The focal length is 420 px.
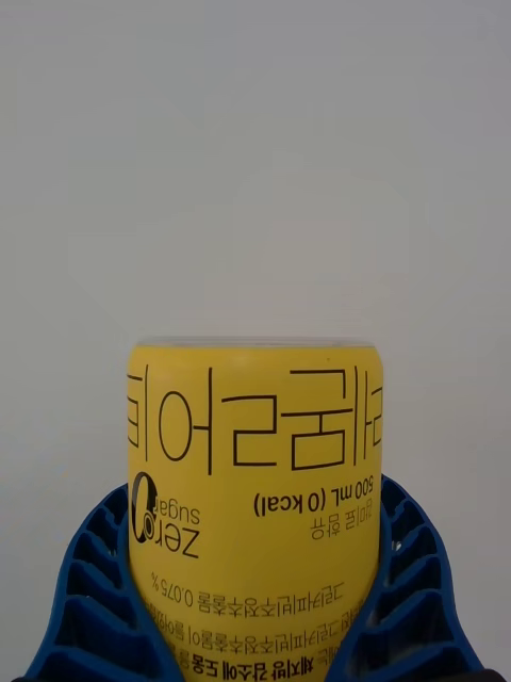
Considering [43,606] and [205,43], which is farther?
[43,606]

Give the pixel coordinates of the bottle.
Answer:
(256, 501)

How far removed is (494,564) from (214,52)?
291mm

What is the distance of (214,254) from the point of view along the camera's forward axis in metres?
0.208

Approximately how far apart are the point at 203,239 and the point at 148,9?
116 mm

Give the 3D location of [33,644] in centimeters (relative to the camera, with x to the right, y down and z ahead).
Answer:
(-12.3, 17.0, 23.4)

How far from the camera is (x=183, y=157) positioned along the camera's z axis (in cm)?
20.6

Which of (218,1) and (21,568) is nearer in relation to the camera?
(218,1)

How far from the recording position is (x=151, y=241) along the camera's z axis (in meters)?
0.209

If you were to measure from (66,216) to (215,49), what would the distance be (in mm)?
110

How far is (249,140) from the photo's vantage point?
8.05 inches

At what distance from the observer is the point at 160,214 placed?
0.208 metres

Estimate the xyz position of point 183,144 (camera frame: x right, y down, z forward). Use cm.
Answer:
(-3.3, -9.8, 20.5)

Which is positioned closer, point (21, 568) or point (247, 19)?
point (247, 19)

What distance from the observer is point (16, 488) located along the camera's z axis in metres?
0.218

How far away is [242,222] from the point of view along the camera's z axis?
0.679ft

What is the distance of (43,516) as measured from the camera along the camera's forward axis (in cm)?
21.9
